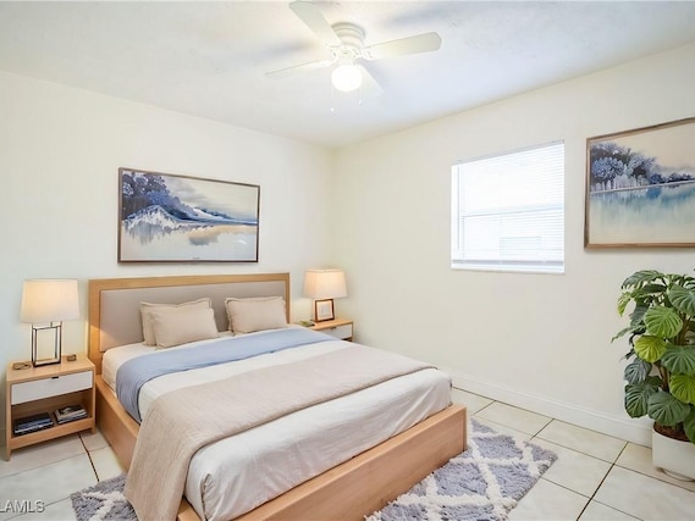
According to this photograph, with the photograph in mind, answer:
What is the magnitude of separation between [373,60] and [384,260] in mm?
2221

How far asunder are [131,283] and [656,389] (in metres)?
3.82

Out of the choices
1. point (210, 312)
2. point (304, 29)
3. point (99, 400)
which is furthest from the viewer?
point (210, 312)

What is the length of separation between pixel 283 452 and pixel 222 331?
2.22 metres

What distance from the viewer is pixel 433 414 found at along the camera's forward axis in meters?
2.30

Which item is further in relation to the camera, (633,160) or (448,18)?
(633,160)

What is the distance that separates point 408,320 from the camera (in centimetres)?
395

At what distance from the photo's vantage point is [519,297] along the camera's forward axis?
3.11 meters

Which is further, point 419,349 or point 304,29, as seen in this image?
point 419,349

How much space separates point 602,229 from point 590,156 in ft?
1.77

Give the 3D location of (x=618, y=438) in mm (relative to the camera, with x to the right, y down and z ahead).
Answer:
(1899, 1249, 2596)

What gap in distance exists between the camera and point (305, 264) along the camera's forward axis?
4.50 metres

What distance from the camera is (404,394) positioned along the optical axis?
2.14 metres

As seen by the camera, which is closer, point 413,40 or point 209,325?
point 413,40

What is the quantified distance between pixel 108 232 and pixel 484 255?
329cm

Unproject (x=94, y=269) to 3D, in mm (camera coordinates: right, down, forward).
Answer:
(-2070, 70, 3070)

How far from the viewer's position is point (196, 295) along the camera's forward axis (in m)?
3.51

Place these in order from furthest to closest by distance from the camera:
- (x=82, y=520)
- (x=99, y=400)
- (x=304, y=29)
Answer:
(x=99, y=400) → (x=304, y=29) → (x=82, y=520)

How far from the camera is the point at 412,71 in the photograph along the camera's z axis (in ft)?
8.72

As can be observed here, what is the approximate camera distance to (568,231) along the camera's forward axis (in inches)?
112

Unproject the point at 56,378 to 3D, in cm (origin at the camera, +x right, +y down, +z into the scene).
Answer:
(-194, 79, 251)

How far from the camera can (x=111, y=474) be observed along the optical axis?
86.5 inches

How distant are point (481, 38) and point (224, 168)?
102 inches
